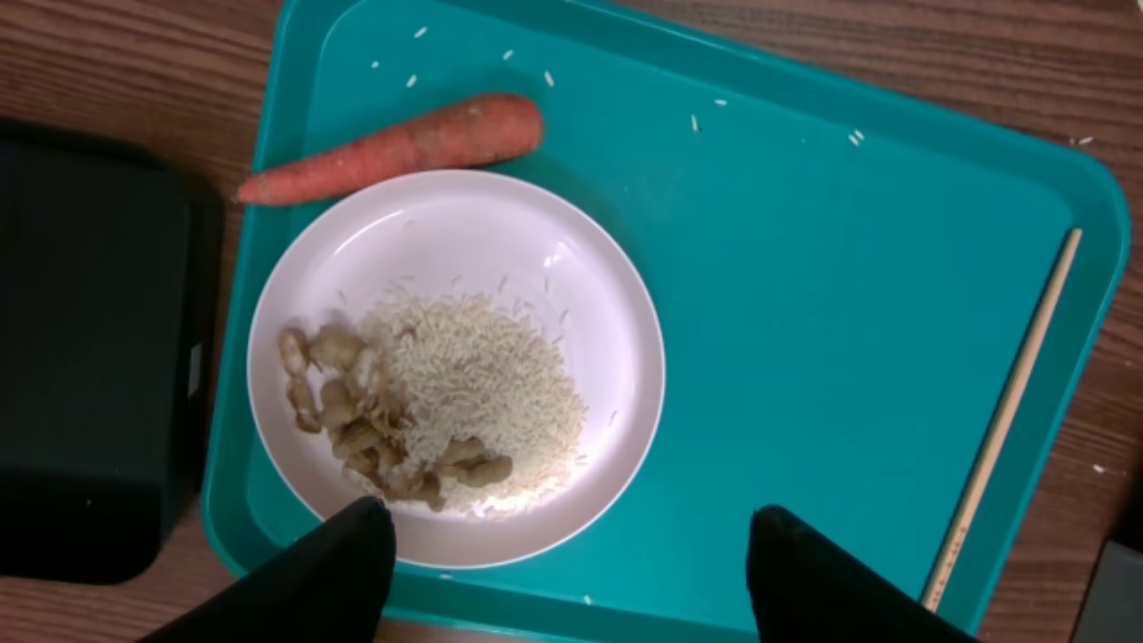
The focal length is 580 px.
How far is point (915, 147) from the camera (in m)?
0.281
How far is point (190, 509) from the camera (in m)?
0.282
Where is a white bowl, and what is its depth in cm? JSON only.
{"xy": [434, 225], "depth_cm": 25.9}
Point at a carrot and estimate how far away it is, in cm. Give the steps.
Pixel: (486, 131)
Edge pixels: (238, 191), (539, 116)
Size in the image = sqrt((539 - 238)^2 + (191 - 116)^2) = 310 px
Physical size ≈ 12.5 cm
Depth = focal length * physical size / size in the image = 580 * 12.5 / 310 = 23.4 cm
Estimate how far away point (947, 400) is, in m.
0.309
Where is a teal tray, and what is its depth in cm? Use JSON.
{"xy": [843, 259], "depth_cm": 28.9}
